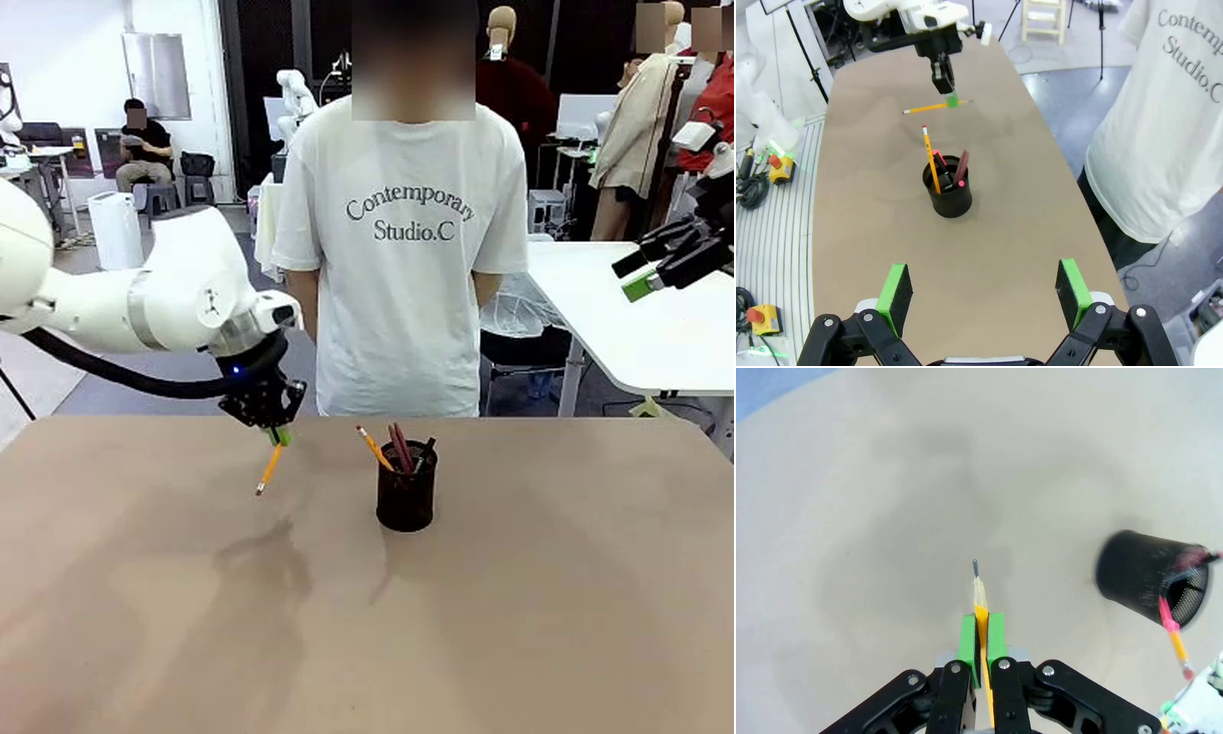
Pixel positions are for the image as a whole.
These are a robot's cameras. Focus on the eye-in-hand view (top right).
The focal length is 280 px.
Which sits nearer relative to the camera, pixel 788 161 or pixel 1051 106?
pixel 788 161

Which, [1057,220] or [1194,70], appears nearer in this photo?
[1194,70]

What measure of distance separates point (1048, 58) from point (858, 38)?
2.052 meters

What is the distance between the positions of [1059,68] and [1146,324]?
8.484 feet

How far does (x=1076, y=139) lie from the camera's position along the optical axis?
6.051 feet

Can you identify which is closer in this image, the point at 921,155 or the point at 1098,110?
the point at 921,155

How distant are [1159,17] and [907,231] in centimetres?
63.3

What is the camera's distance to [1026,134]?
0.651 metres

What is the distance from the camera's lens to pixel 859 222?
551 mm

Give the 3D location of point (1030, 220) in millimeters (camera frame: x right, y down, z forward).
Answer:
(100, 60, 537)

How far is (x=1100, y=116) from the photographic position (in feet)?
6.405

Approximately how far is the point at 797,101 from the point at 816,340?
2.132 metres

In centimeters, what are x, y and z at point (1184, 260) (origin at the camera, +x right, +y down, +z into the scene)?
(124.3, 42.4, 131.5)

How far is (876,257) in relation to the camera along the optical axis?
1.679 feet

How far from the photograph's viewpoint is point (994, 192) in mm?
574

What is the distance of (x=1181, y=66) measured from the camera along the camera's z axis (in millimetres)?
330

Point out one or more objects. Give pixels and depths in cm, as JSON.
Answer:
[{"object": "holder", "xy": [950, 191], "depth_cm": 49.5}]

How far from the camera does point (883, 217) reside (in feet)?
1.822
